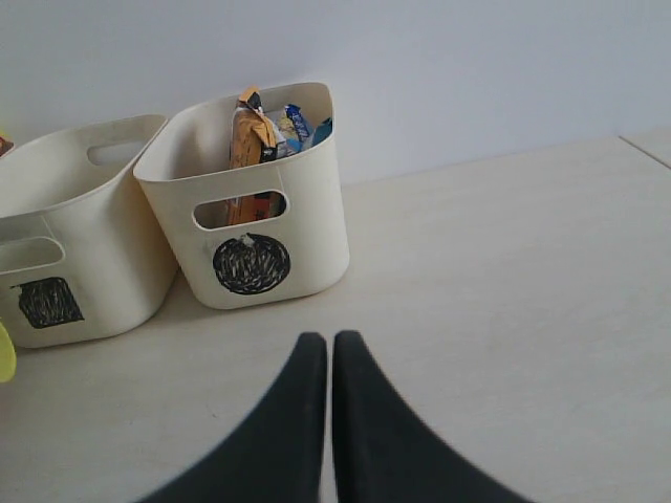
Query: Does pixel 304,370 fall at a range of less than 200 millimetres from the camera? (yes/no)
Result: Yes
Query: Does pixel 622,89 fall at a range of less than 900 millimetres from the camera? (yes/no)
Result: Yes
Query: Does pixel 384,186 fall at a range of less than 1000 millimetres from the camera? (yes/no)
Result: Yes
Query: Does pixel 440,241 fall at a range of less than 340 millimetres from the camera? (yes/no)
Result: No
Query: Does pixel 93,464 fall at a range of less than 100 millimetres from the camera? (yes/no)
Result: No
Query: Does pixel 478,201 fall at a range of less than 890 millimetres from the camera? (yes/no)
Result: Yes
